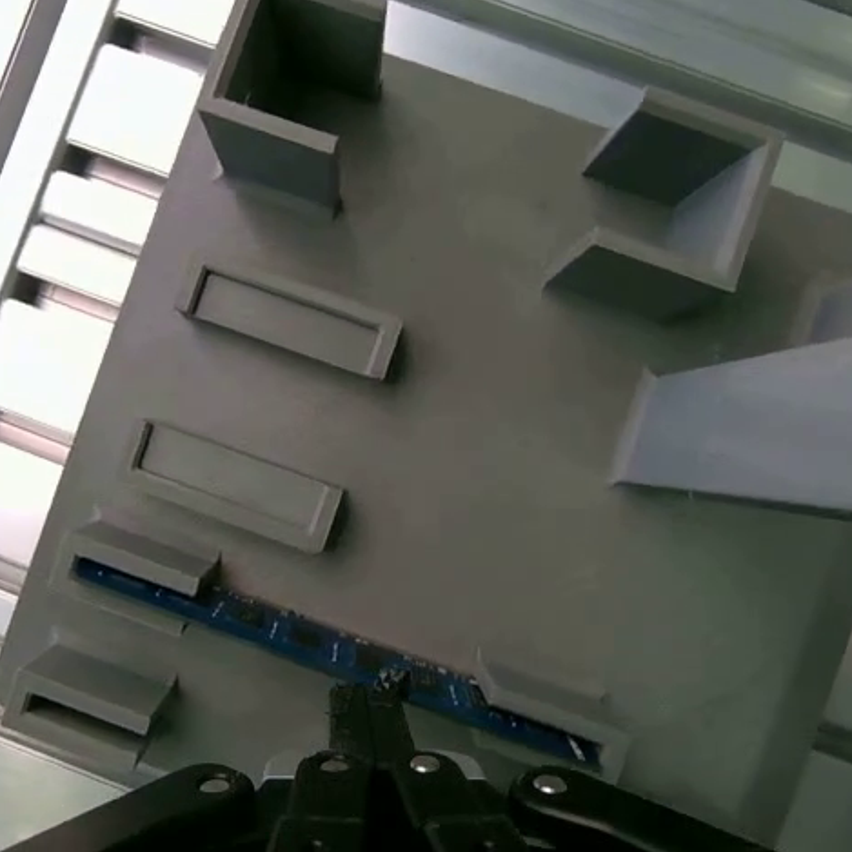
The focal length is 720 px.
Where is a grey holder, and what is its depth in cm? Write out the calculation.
Pixel: (680, 177)
Edges: (631, 312), (700, 105)
Apparent size = √((700 − 631)² + (312 − 105)²) = 218 px
Physical size ≈ 5.0 cm
Distance from the camera = focal length × physical size / apparent size = 720 × 5.0 / 218 = 16.5 cm
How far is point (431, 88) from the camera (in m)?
0.199
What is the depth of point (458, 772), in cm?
10.8
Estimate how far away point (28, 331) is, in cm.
20.7
